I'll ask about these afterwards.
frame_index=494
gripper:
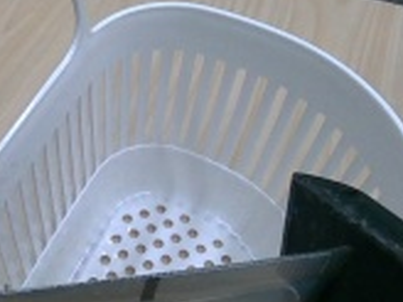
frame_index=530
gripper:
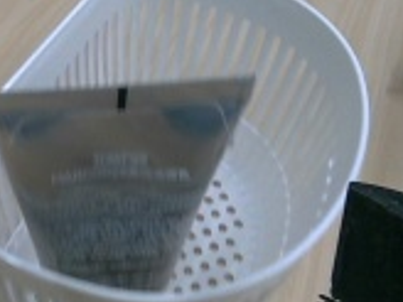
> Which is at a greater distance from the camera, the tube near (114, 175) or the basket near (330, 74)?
the basket
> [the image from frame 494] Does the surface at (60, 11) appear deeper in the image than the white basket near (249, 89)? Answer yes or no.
yes
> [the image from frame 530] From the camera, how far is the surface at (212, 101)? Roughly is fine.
125mm
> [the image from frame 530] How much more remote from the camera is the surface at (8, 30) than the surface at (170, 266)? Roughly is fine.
179mm
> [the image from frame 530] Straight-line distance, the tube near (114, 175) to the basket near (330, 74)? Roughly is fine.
114mm
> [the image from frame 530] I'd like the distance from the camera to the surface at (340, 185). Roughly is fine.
184mm
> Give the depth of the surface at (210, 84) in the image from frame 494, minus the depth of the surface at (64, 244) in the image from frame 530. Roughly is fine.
61mm
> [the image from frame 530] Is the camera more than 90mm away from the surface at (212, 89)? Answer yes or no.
yes
